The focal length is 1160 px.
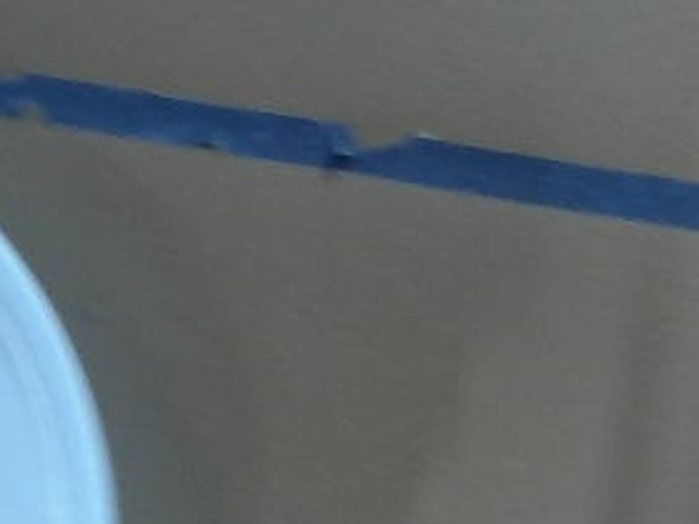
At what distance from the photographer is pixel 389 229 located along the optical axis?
0.787 ft

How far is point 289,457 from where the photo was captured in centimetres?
23.8

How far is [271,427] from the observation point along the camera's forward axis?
23.8cm

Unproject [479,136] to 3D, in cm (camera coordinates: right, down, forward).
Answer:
(2.7, -2.6, 24.1)

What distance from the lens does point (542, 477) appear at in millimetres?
240

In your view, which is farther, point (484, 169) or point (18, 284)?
point (484, 169)

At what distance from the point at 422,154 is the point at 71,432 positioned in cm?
9.0

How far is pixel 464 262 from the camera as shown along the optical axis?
0.789 feet

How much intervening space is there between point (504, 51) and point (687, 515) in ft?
0.336

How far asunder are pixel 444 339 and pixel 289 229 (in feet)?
0.129

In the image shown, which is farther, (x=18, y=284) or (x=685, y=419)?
(x=685, y=419)

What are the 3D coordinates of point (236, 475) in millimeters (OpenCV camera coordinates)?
(-23, 44, 237)

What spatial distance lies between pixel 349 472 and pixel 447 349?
3.2 cm

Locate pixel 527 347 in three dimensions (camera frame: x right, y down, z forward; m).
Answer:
(0.036, 0.017, 0.241)

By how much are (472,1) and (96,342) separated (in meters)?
0.105

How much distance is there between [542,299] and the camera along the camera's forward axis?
24.1 cm

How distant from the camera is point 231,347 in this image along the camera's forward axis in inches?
9.36

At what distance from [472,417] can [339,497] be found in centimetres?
3.2

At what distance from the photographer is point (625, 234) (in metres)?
0.242

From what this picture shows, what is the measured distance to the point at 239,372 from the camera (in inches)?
9.36
